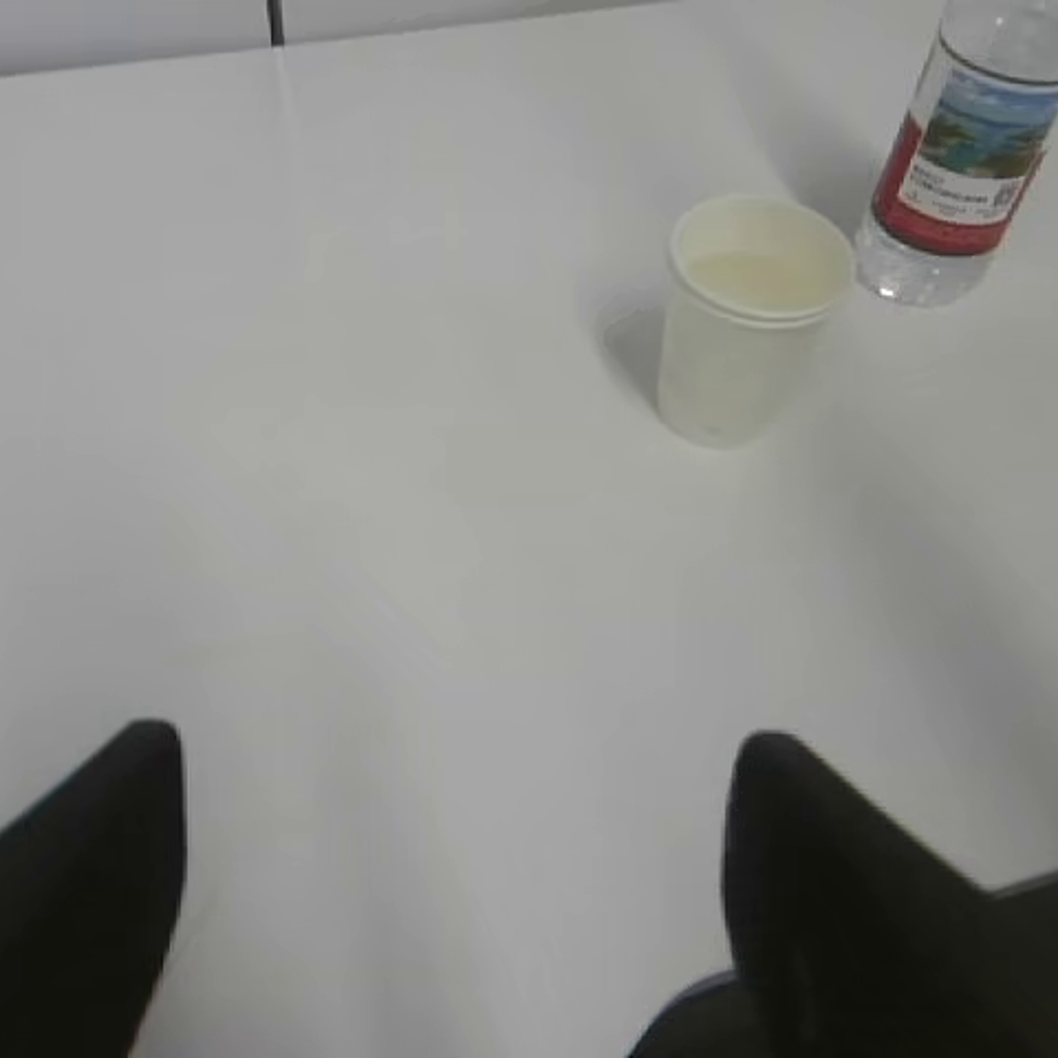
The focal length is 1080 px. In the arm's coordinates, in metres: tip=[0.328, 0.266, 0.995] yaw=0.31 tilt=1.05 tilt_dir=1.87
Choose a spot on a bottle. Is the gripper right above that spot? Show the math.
Bottle: at (973, 137)
Spot straight below the gripper: below the picture
Gap right in the picture ≈ 0.218 m
Gap up in the picture ≈ 0.350 m
Picture right, in the arm's axes = (cos(yaw), sin(yaw)) = (cos(0.31), sin(0.31)) = (0.952, 0.305)
Picture up, in the arm's axes = (-sin(yaw), cos(yaw)) = (-0.305, 0.952)
Move = gap right × picture right + gap up × picture up = 0.218 × (0.952, 0.305) + 0.350 × (-0.305, 0.952) = (0.101, 0.400) m
Target = tip + move = (0.328, 0.266) + (0.101, 0.400) = (0.429, 0.666) m
Length of the move = √(0.101² + 0.400²) = 0.413 m
Lined up (within 0.02 m)? 0.413 ≥ 0.02, so no
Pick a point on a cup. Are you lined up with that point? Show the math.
Cup: at (750, 314)
Spot straight below the gripper: below the picture
Gap right in the picture ≈ 0.112 m
Gap up in the picture ≈ 0.251 m
Picture right, in the arm's axes = (cos(yaw), sin(yaw)) = (cos(0.31), sin(0.31)) = (0.952, 0.305)
Picture up, in the arm's axes = (-sin(yaw), cos(yaw)) = (-0.305, 0.952)
Move = gap right × picture right + gap up × picture up = 0.112 × (0.952, 0.305) + 0.251 × (-0.305, 0.952) = (0.030, 0.273) m
Target = tip + move = (0.328, 0.266) + (0.030, 0.273) = (0.358, 0.539) m
Length of the move = √(0.030² + 0.273²) = 0.275 m
Lined up (within 0.02 m)? 0.275 ≥ 0.02, so no
